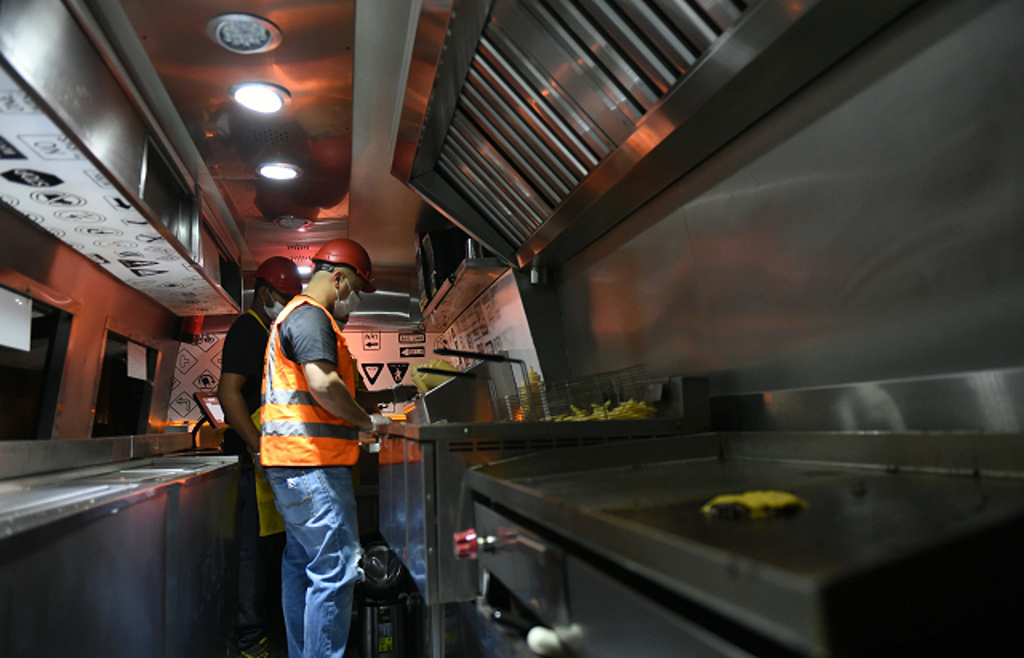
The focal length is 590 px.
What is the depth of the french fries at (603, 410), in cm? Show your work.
Endpoints: (552, 416), (655, 412)
Physical size ≈ 31.0 cm
Apparent size = sqrt((655 - 552)^2 + (416 - 412)^2) = 103 px
Distance = focal length * physical size / apparent size = 590 * 31.0 / 103 = 177.6 cm
